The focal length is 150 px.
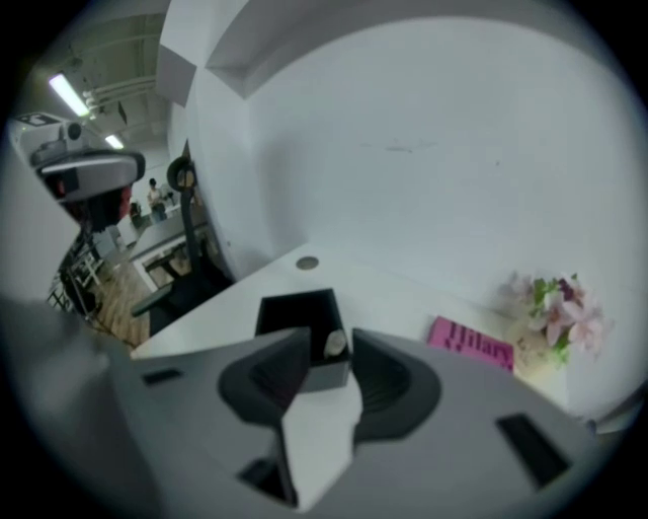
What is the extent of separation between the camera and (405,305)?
0.943ft

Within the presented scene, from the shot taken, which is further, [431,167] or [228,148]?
[228,148]

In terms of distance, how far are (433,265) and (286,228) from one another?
1.696 feet

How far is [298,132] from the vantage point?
351 mm

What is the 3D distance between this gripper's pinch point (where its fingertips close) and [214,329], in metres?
0.28

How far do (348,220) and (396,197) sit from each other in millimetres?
136

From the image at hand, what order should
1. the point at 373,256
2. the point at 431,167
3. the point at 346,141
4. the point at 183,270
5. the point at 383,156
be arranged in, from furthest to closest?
the point at 183,270, the point at 373,256, the point at 346,141, the point at 383,156, the point at 431,167

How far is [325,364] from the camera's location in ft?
0.39

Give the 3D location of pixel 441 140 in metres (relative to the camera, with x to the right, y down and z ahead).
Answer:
(0.194, -0.195, 0.181)

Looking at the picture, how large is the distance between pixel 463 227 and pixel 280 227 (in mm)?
599

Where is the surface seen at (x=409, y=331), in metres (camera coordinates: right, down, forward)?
(0.151, 0.135, 0.240)

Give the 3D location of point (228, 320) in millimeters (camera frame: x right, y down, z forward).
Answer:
(-203, 133, 273)

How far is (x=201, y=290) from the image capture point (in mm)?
698

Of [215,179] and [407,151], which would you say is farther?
[215,179]

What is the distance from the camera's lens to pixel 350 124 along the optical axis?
0.26 meters

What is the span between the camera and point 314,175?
0.39 metres

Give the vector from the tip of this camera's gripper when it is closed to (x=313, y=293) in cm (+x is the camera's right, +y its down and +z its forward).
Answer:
(-0.8, -0.9, 7.5)

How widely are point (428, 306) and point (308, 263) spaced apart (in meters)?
0.32

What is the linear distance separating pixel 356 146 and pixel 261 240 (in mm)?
601

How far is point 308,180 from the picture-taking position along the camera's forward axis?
1.355 ft

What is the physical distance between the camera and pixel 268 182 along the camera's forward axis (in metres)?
0.54

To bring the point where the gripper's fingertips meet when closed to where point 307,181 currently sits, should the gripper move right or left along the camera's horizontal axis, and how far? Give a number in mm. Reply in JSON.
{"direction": "left", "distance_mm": 47}

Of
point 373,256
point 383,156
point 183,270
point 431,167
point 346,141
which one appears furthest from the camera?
point 183,270

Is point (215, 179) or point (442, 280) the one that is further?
point (215, 179)

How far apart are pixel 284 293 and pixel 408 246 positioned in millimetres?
299

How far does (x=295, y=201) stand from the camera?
490mm

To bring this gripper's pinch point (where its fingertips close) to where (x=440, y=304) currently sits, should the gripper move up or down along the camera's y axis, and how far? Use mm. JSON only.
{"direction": "down", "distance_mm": 49}
